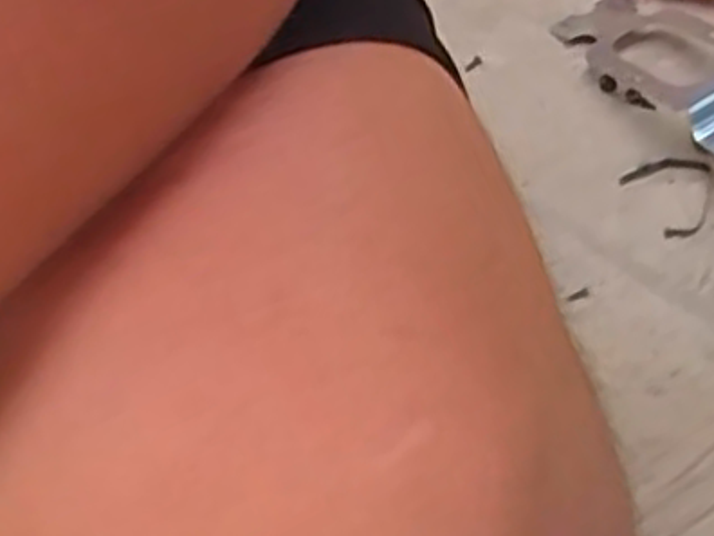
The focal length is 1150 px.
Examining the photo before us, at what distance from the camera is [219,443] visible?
19.6 cm

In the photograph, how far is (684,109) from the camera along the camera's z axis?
828 millimetres

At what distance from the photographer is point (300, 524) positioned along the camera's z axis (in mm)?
197

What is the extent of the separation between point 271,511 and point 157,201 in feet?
0.18

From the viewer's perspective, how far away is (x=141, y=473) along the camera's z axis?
198 mm

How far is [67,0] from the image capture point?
17.4 cm

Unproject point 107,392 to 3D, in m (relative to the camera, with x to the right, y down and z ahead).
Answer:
(-0.039, 0.020, 0.200)

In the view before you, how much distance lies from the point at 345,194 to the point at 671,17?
809 mm

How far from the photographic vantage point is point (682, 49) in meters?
0.94

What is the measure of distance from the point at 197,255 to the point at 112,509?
43 mm

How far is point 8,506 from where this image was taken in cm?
20.5

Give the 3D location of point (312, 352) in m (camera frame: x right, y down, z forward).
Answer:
(-0.006, 0.014, 0.196)

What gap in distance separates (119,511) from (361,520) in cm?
3.8

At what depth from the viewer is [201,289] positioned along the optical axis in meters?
0.20

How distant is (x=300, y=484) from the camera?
19.6cm

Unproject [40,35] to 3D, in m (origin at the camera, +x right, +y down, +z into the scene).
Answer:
(-0.043, -0.033, 0.173)
